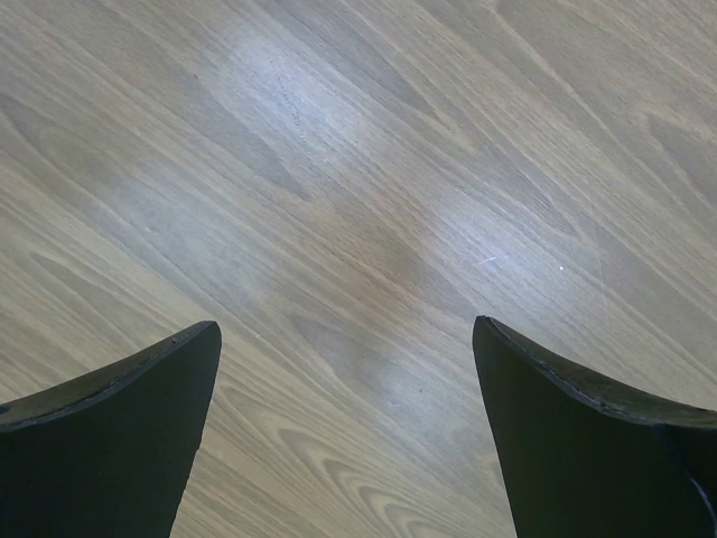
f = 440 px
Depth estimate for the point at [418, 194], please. 10.0 in
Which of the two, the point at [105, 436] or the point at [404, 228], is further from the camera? the point at [404, 228]
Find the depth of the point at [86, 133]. 10.1 in
